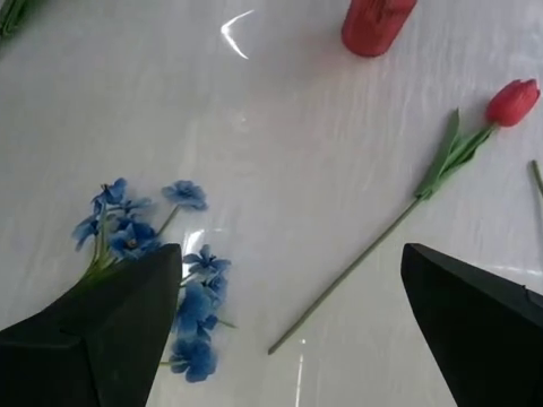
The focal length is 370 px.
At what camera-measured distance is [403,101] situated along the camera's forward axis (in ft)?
1.161

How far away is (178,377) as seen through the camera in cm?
28.4

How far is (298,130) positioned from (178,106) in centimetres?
11.4

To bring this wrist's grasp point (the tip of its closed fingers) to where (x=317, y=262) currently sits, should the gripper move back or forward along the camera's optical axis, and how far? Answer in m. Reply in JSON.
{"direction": "forward", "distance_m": 0.202}

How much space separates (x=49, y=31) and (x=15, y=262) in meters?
0.224

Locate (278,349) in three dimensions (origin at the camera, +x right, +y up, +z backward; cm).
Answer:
(0.6, -11.7, -29.3)

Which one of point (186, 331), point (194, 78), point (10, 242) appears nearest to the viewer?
point (186, 331)

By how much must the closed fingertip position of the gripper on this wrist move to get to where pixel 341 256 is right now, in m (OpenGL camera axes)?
(0.050, -0.027, -0.205)

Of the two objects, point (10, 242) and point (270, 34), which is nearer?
point (10, 242)

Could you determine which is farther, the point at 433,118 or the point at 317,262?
the point at 433,118

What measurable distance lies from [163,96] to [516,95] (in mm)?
321

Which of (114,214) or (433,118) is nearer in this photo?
(114,214)

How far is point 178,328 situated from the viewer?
0.268m

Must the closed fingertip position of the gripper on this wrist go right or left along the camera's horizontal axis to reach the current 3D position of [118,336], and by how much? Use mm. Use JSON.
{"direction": "left", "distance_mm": 37}

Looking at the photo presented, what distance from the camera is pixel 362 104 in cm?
35.0

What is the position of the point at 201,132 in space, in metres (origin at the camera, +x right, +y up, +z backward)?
(-0.064, 0.065, -0.334)

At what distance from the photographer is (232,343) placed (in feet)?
0.959

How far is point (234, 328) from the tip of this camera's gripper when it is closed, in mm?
207

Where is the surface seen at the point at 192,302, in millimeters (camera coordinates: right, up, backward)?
(-57, -72, -265)

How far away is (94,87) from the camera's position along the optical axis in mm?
339

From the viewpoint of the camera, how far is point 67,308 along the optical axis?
66mm

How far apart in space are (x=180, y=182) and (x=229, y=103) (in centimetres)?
8.8

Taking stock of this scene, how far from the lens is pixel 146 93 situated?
34.1 centimetres

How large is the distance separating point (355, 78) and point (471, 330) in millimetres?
318

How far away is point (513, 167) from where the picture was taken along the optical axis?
0.344m

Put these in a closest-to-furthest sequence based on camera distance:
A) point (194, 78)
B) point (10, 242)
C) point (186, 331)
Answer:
1. point (186, 331)
2. point (10, 242)
3. point (194, 78)
